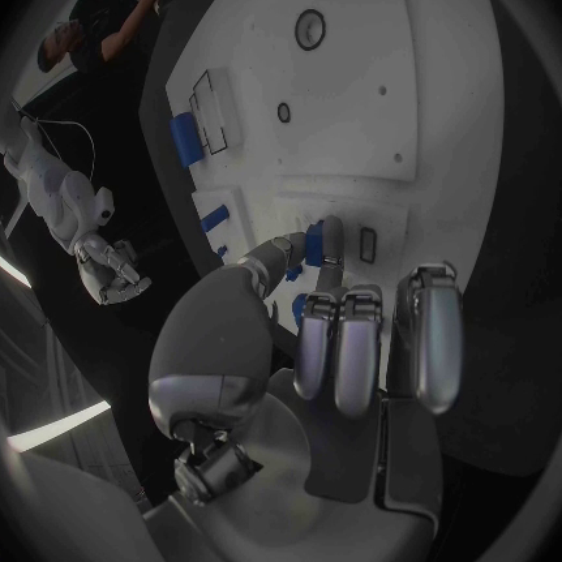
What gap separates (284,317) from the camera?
0.307 metres

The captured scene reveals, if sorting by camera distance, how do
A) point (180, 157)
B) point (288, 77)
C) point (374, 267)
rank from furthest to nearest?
point (180, 157) > point (374, 267) > point (288, 77)

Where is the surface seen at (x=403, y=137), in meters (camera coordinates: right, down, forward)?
(0.066, -0.061, 0.068)

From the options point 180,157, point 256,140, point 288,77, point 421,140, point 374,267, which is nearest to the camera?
point 421,140

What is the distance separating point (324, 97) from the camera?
0.275ft

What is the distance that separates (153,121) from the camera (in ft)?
1.075

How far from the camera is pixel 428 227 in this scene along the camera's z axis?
3.46 inches

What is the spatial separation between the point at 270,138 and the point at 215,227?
189mm

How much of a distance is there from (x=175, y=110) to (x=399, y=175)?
336 millimetres

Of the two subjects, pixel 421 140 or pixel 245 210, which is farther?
pixel 245 210

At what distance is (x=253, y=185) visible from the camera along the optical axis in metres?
0.187

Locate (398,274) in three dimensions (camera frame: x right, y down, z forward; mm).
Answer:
(88, -3, 114)

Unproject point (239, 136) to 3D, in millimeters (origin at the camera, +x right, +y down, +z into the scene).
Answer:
(-44, -119, 155)

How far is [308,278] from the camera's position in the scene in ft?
0.678

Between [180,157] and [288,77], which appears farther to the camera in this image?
[180,157]

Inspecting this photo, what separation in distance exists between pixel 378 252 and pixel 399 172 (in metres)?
0.050

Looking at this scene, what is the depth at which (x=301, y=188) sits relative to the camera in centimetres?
14.5

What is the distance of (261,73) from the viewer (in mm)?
102

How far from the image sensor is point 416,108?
0.182 feet

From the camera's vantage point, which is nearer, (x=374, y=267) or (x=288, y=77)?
(x=288, y=77)

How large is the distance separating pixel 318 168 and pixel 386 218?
56 millimetres

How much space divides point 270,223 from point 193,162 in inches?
5.59

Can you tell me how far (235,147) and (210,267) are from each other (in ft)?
1.265
